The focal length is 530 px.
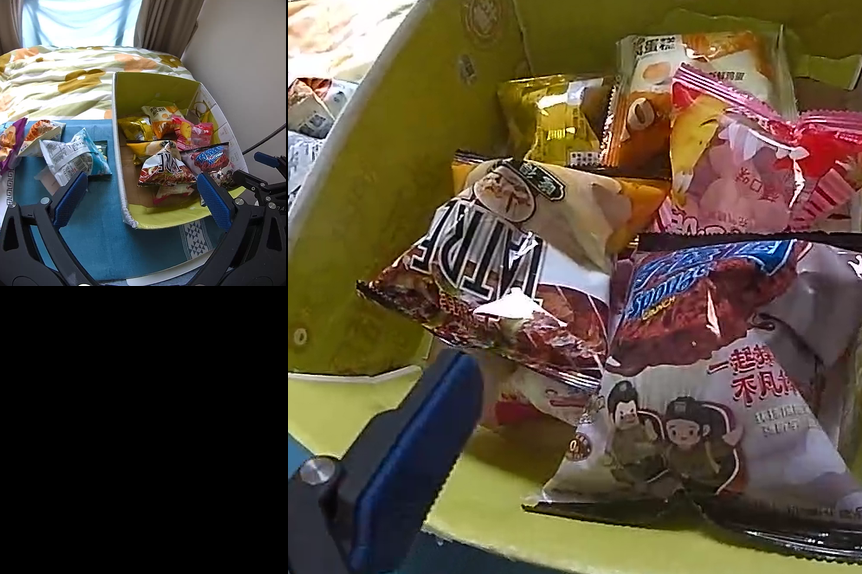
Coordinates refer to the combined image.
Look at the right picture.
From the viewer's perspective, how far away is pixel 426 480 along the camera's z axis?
0.094m

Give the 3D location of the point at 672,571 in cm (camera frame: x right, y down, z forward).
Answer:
(2.0, 7.3, 12.0)

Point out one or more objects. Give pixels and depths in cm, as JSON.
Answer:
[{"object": "Sponge Crunch bag", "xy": [734, 360], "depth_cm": 13.1}]

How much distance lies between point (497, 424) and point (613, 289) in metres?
0.100

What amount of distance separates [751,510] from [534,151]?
20.1 centimetres

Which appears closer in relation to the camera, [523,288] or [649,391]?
[649,391]

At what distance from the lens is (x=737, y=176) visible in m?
0.194

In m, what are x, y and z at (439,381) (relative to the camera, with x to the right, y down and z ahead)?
(-0.028, 0.019, 0.104)

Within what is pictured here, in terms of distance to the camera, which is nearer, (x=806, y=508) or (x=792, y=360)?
(x=806, y=508)

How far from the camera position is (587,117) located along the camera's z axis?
0.877ft

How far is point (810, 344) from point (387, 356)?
0.671ft

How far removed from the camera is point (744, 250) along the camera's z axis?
150mm

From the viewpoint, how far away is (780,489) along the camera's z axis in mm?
122

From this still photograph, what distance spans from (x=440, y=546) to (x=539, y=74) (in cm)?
30.1

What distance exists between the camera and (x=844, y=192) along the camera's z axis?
182 mm

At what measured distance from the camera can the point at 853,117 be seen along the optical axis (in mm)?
183

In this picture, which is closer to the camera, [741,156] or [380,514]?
[380,514]

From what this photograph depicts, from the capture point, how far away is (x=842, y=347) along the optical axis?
0.503 feet
